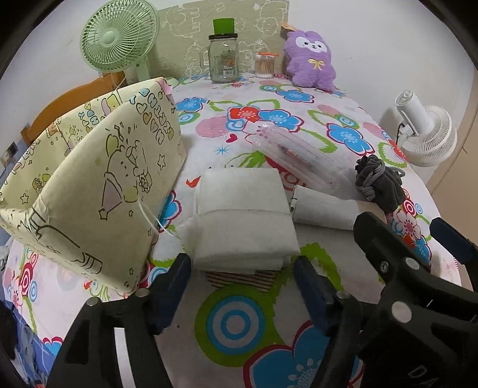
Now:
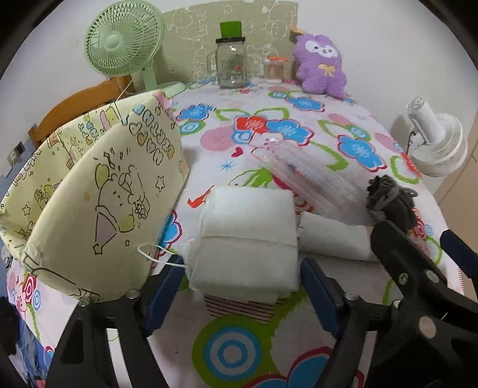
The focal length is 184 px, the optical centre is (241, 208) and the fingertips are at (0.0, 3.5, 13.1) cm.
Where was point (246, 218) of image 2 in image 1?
[243, 192]
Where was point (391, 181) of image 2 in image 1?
[378, 160]
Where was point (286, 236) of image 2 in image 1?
[281, 205]
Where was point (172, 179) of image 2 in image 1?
[172, 160]
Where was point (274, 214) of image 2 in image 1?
[269, 188]
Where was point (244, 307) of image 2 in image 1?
[244, 276]
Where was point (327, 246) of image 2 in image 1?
[321, 218]
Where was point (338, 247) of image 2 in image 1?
[331, 219]
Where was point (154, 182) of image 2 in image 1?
[156, 160]
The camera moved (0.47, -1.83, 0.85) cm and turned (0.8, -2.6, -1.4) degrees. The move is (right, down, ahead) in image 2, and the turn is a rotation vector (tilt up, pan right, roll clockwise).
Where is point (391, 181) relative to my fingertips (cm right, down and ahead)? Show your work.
Same point in image 1: (378, 160)
Lens distortion: too large to triangulate
Depth ≈ 12.6 cm
Right of the camera ≈ 13.8 cm
Down from the camera ≈ -2.5 cm
From the fingertips = (right, down, depth) − fingertips = (13.8, -2.5, 12.6) − (0.0, 3.5, 13.1) = (13.8, -6.0, -0.5) cm
Between the fingers? no
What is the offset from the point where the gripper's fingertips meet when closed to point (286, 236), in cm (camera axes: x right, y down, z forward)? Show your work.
Same point in image 1: (281, 205)
Lens distortion: small
Without the rotation = (281, 205) rotated by (-0.8, 2.6, 1.4) degrees = (290, 209)
Disparity in y = 209 − 236 = -27 px
Pixels from centre = 209 − 208 = 1 px
Depth = (focal length × move down − pixels from centre × move ahead) ÷ disparity = (184 × (-1.83) − 1 × 0.85) ÷ (-27) = (-336.72 − 0.85) ÷ (-27) = -337.57 ÷ (-27) = 12.5 cm
Right of the camera = (x − centre x) × depth ÷ focal length = (286 − 241) × 12.5 ÷ 184 = 3.1 cm
Down from the camera = (y − centre y) × depth ÷ focal length = (236 − 208) × 12.5 ÷ 184 = 1.9 cm
From the fingertips = (right, down, depth) − fingertips = (3.1, 1.9, 12.5) − (0.0, 3.5, 13.1) = (3.1, -1.6, -0.6) cm
Between the fingers? maybe
